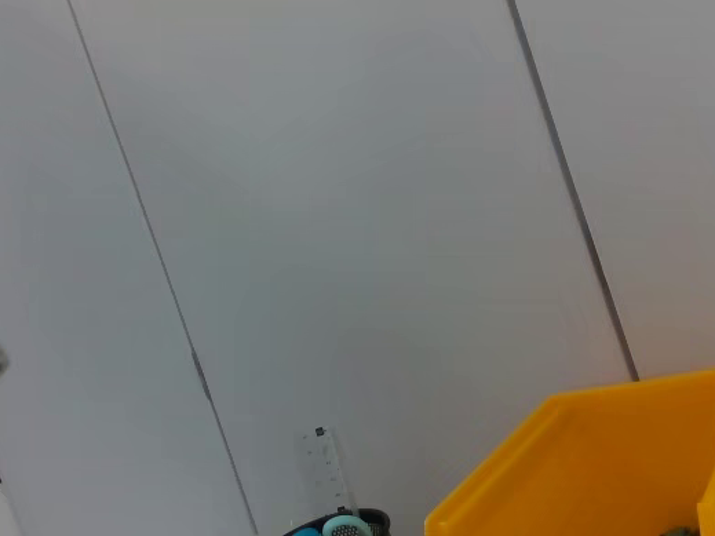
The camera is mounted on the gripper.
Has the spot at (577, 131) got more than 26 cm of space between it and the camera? yep
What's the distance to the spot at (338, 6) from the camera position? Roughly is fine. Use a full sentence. Looking through the camera, the spot at (338, 6) is about 61 cm away.
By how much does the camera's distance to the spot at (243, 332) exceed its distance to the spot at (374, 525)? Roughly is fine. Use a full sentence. Relative to the spot at (374, 525), the spot at (243, 332) is further back by 25 cm.
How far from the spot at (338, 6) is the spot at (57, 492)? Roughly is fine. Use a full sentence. The distance from the spot at (57, 492) to the spot at (338, 6) is 67 cm.
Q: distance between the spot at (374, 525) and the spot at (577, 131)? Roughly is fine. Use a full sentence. The spot at (374, 525) and the spot at (577, 131) are 28 cm apart.
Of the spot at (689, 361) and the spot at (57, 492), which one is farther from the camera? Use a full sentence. Comparing how far the spot at (57, 492) and the spot at (689, 361) are from the camera, the farther is the spot at (57, 492).
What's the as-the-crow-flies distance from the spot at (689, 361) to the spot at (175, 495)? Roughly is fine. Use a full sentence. Measured in 3D, the distance from the spot at (689, 361) to the spot at (175, 495) is 53 cm.
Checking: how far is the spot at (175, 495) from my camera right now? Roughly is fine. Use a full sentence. Measured from the camera, the spot at (175, 495) is 85 cm away.
